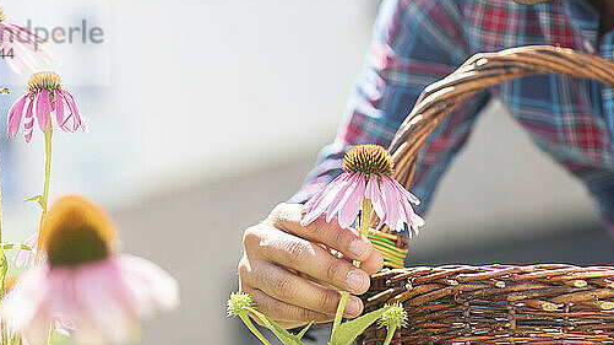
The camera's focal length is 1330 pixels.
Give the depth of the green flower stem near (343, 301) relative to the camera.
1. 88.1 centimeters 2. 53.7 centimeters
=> 1.
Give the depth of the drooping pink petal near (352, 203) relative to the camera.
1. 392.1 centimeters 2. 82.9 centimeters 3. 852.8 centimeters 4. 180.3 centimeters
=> 2.
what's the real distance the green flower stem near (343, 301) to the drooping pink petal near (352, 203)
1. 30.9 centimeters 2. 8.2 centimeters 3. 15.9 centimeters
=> 2.
